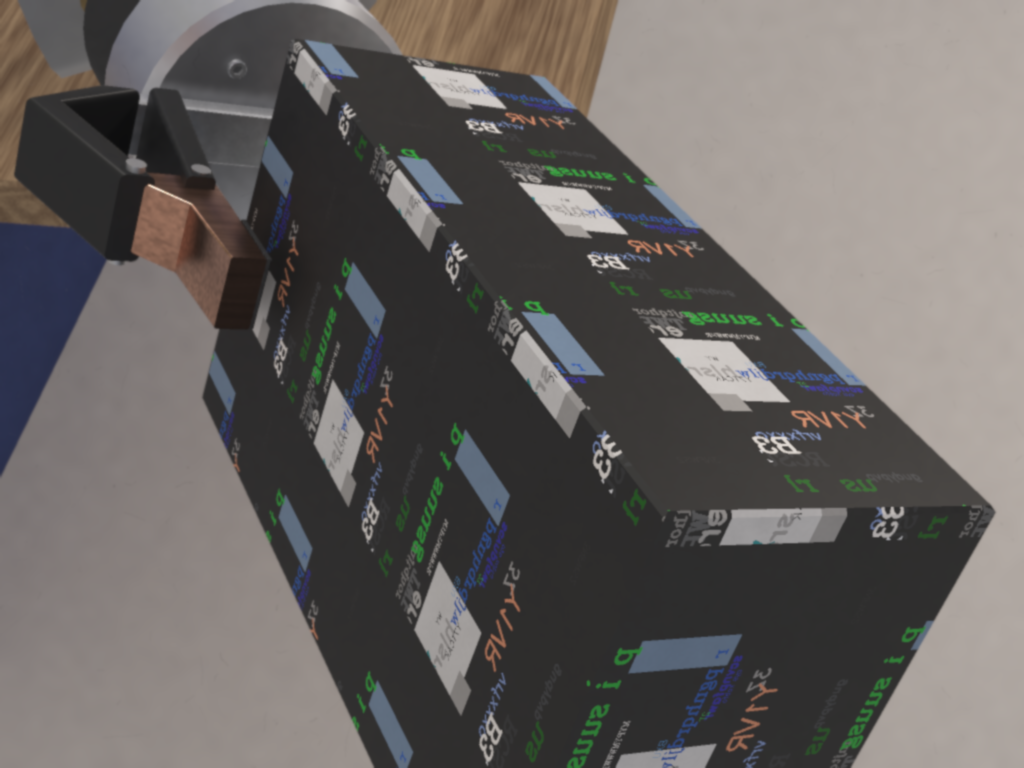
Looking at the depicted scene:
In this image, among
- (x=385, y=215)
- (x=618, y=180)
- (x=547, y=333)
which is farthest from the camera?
(x=618, y=180)

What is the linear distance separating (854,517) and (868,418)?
3.3cm

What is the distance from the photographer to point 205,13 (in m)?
0.382

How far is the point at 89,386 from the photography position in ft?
5.224

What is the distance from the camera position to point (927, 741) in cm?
124.0

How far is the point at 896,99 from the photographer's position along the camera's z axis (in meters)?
1.692

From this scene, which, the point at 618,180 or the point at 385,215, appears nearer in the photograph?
the point at 385,215

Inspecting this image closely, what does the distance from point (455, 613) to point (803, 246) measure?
1.371 meters

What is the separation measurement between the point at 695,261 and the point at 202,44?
159mm

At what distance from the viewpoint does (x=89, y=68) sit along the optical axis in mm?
518

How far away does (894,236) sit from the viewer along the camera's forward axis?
157.1cm

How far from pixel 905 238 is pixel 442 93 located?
131.3cm

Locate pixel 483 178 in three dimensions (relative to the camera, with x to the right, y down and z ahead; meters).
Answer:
(-0.006, -0.040, 0.292)

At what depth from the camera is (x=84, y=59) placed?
1.660 feet

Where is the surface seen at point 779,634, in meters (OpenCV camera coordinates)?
(0.041, 0.039, 0.234)

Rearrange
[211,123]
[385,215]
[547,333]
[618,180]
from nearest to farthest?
[547,333] < [385,215] < [618,180] < [211,123]

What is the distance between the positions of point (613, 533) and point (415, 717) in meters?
0.072

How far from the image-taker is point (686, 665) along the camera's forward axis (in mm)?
228

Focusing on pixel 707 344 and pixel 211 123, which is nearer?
pixel 707 344

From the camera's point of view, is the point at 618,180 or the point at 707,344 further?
the point at 618,180

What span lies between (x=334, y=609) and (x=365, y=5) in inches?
19.11

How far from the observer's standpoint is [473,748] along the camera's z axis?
0.251 metres

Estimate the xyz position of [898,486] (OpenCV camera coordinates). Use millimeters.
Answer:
(60, 16, 235)
